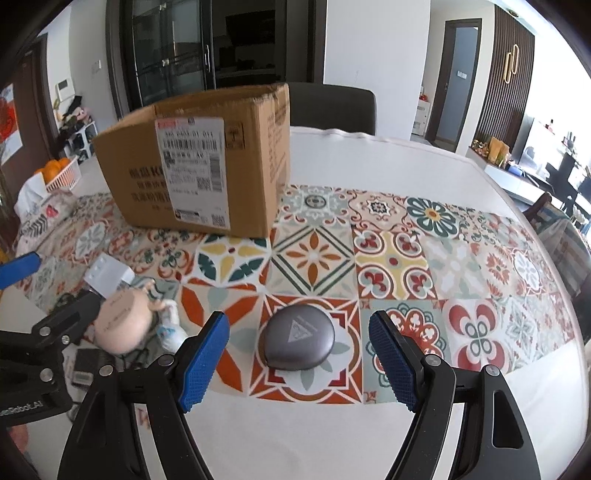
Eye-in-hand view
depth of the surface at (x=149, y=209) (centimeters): 23.7
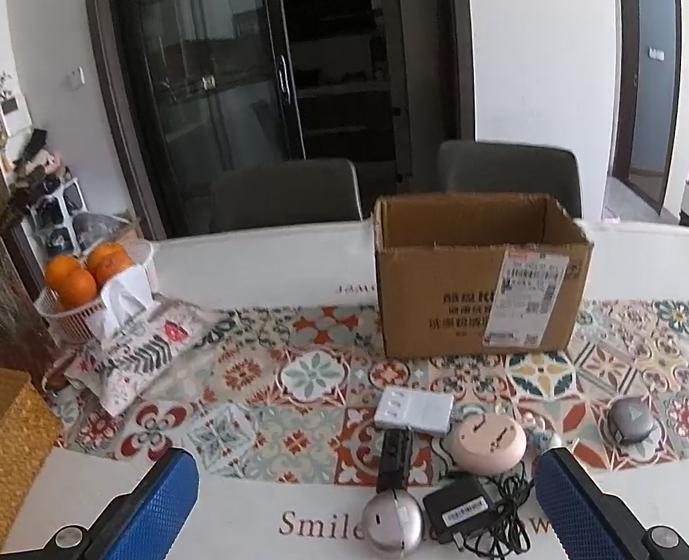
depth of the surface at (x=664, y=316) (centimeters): 48.6
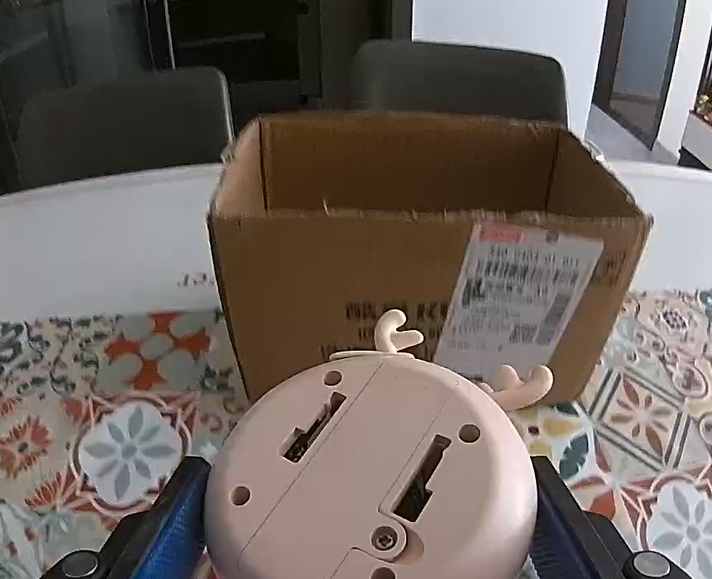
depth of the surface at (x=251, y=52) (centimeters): 303.5
